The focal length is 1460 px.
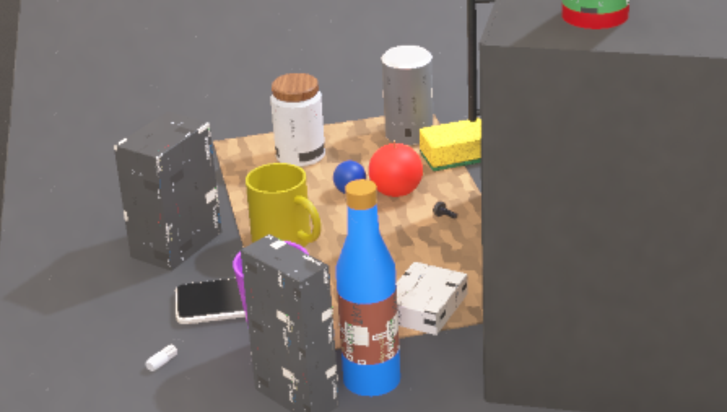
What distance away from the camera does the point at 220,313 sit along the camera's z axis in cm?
163.6

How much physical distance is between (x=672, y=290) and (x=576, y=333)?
0.107 meters

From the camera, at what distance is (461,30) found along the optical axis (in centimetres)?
228.0

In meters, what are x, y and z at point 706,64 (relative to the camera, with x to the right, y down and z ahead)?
(0.296, -0.122, 1.250)

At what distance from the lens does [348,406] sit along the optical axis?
1.502 m

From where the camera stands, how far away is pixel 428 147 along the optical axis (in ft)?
6.220

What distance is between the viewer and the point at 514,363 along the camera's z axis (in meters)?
1.462

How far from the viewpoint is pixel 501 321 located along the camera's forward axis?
56.64 inches

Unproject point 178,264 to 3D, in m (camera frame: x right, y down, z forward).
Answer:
(-0.218, 0.069, 1.740)

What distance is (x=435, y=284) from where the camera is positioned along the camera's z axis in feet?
5.340

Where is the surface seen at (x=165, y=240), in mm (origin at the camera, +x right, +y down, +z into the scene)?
(-230, 39, 1713)

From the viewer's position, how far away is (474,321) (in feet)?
5.286

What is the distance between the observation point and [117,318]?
1657 mm

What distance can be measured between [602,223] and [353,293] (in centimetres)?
26.1
